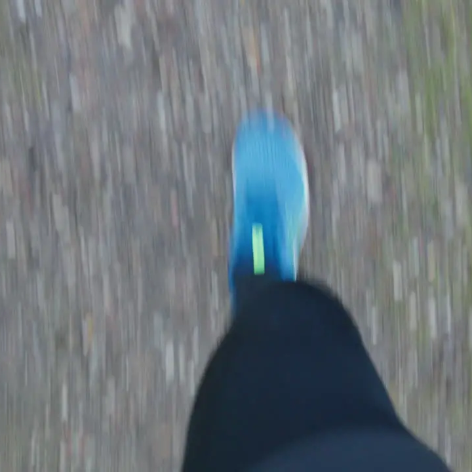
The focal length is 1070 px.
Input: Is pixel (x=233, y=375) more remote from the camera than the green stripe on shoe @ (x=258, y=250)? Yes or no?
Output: no
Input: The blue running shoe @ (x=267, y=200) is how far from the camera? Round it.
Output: around 1.3 m
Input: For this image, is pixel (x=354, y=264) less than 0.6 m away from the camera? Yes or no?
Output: no
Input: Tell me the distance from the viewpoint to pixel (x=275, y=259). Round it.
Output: around 1.3 m
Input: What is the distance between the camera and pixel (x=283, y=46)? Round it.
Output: around 1.2 m
